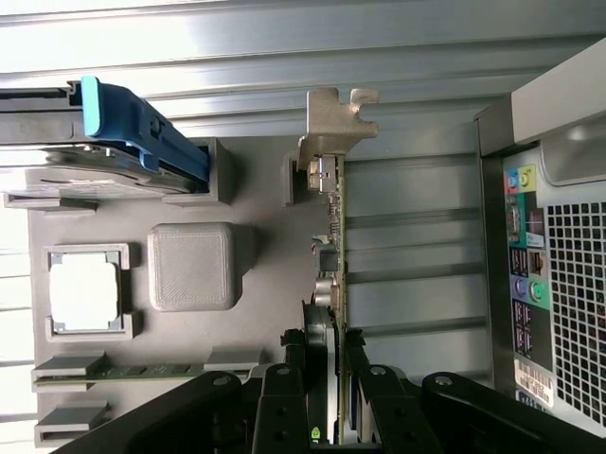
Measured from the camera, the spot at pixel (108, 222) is 10.1 inches away.
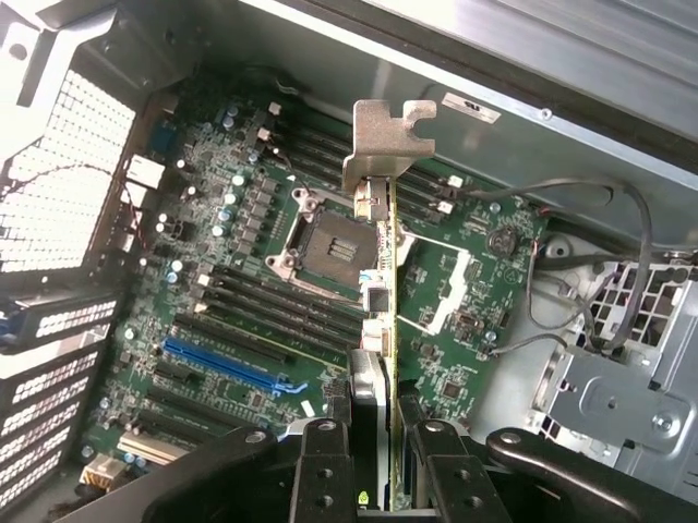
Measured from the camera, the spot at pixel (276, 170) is 12.9 inches away.
